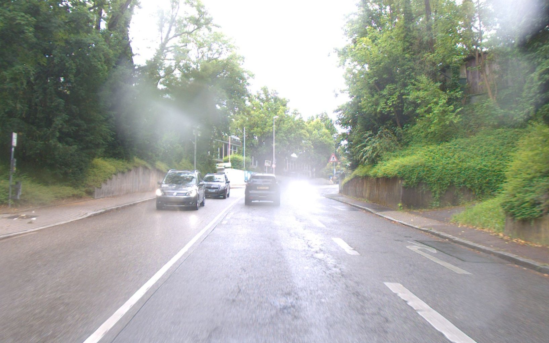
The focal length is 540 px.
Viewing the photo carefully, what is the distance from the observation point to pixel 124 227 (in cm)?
1493

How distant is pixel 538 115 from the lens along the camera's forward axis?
41.7ft

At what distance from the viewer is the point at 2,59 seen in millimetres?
18546

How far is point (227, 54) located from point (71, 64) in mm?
32598

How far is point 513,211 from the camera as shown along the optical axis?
13.6 metres

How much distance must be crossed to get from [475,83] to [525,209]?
64.1 feet

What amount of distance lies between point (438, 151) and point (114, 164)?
57.9 feet

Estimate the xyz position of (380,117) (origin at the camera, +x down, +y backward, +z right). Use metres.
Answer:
(-3.00, -31.99, 6.25)

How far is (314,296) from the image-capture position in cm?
679

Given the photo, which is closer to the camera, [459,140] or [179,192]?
[179,192]

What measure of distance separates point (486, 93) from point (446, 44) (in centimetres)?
392

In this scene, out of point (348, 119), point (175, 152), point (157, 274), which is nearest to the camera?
point (157, 274)

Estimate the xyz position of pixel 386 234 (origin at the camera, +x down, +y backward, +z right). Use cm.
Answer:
(161, -1454, 298)

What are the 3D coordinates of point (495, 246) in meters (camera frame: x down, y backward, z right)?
(1.59, -12.01, 4.88)

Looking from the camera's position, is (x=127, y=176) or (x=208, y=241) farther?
(x=127, y=176)

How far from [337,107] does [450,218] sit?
73.7 ft

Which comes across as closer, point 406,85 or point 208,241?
point 208,241

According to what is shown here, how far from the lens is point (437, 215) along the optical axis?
65.1ft

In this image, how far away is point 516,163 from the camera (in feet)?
50.4

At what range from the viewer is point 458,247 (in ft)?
40.0

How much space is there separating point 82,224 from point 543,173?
496 inches

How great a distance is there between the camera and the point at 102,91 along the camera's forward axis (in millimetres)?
24969

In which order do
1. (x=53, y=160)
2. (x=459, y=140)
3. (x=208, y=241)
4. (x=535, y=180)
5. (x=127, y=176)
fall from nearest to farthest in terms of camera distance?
(x=208, y=241)
(x=535, y=180)
(x=53, y=160)
(x=459, y=140)
(x=127, y=176)
